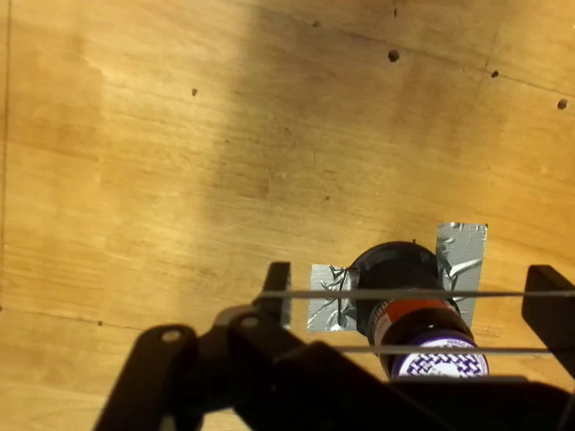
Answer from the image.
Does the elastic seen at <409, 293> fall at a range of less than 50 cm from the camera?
Yes.
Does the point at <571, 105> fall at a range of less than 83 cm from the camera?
Yes.
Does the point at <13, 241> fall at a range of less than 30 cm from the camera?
No.
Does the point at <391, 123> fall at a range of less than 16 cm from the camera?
No.
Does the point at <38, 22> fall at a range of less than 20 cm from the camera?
No.
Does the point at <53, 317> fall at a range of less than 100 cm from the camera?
Yes.
